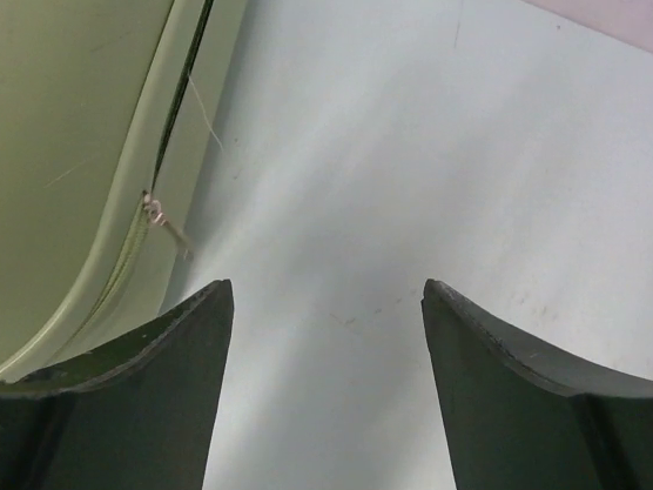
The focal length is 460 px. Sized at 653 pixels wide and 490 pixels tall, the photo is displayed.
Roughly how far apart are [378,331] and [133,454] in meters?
0.229

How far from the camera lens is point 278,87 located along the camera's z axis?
1.190 feet

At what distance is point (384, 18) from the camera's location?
15.08 inches

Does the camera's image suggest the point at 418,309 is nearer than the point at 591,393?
No

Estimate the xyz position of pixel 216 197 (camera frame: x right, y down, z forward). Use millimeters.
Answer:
(-79, -34, 335)

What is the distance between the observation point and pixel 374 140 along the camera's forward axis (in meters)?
0.343

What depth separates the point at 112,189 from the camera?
0.217m

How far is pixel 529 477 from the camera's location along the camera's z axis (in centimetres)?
7.4

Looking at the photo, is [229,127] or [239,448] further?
[229,127]

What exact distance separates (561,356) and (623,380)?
0.049 ft

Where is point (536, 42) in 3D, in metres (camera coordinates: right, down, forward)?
(0.171, -0.165, 0.371)

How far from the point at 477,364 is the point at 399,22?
13.93 inches

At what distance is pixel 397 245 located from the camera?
1.032 ft

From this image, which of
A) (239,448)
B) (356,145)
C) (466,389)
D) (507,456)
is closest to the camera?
(507,456)

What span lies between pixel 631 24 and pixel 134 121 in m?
0.365

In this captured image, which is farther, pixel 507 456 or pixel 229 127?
pixel 229 127

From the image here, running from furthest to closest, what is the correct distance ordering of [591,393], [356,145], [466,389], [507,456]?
[356,145], [466,389], [507,456], [591,393]

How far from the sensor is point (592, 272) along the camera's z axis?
30.7 cm

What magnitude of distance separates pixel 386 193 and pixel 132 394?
0.268 m

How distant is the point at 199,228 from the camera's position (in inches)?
12.94

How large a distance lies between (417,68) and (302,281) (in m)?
0.194

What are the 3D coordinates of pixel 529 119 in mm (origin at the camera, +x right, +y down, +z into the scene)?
(153, -95, 346)

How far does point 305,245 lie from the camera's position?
0.319 m
